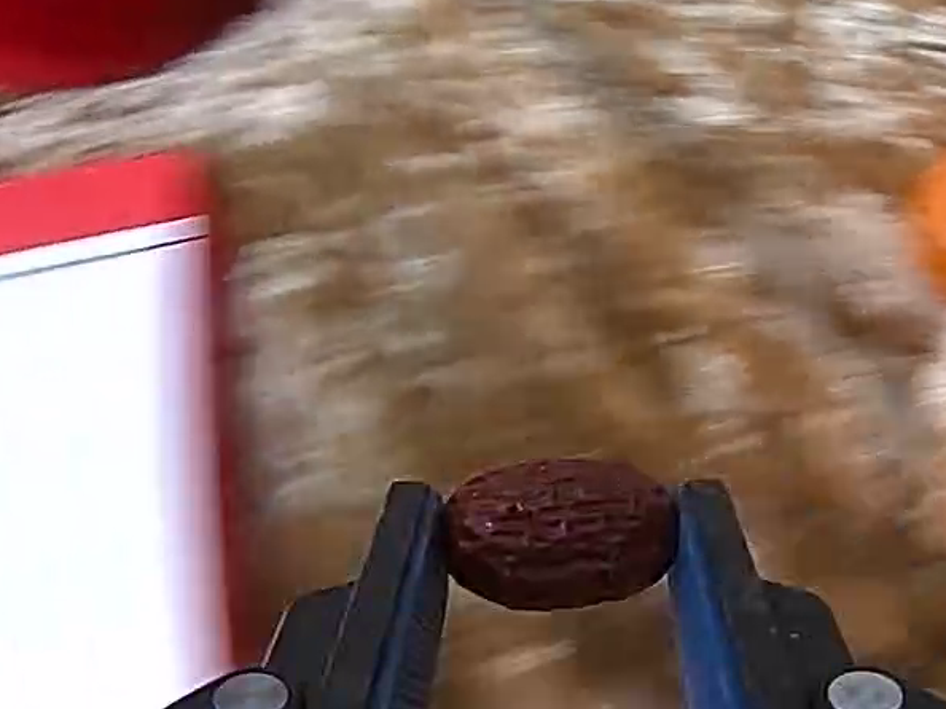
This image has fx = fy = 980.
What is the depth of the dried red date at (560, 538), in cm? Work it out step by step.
Physical size: about 1.8 cm
Opposite edges: (556, 460), (564, 610)
Apparent size = sqrt((564 - 556)^2 + (610 - 460)^2) = 150 px
Distance from the camera = focal length * physical size / apparent size = 980 * 1.8 / 150 = 11.8 cm
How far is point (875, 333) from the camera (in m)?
0.197
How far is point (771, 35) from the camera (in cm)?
23.3
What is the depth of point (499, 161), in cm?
21.6
